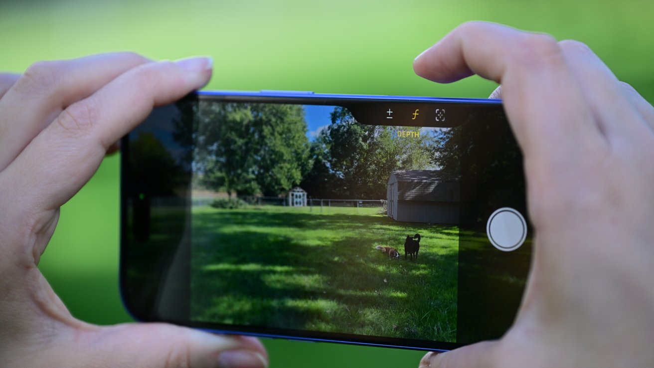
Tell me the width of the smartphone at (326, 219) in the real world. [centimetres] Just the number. 7.4
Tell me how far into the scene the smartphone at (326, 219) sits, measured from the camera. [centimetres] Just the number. 17.5
